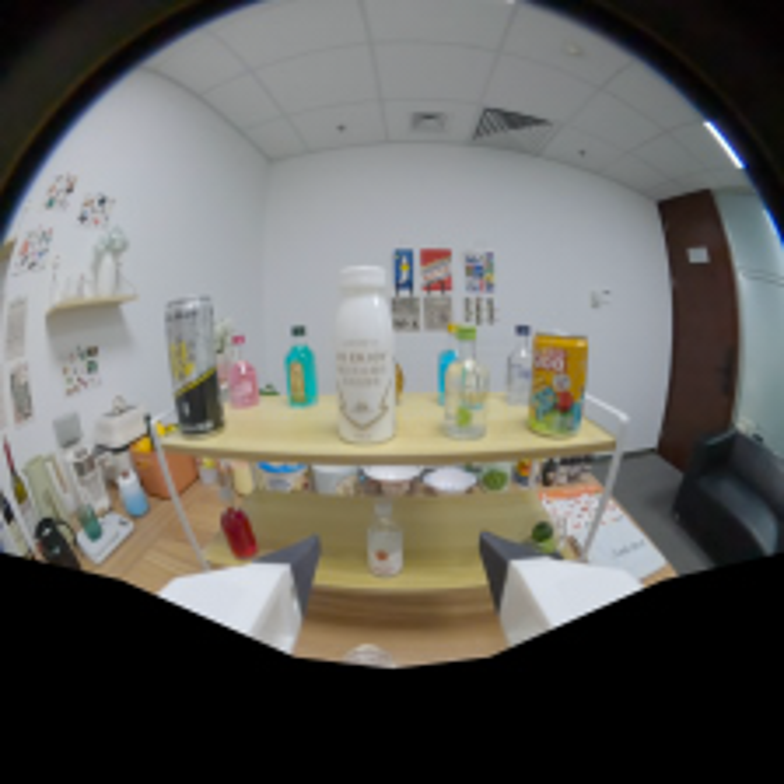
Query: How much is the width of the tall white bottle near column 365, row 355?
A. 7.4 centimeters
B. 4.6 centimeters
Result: B. 4.6 centimeters
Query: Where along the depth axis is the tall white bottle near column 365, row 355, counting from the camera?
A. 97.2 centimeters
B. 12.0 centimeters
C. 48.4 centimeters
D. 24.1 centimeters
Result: D. 24.1 centimeters
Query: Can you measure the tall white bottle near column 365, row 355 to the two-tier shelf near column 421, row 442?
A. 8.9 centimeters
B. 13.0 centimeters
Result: A. 8.9 centimeters
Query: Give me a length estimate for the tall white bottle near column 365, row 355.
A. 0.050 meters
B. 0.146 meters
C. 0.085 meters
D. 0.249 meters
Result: B. 0.146 meters
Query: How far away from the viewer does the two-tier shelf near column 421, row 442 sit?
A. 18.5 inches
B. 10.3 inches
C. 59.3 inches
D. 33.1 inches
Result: B. 10.3 inches
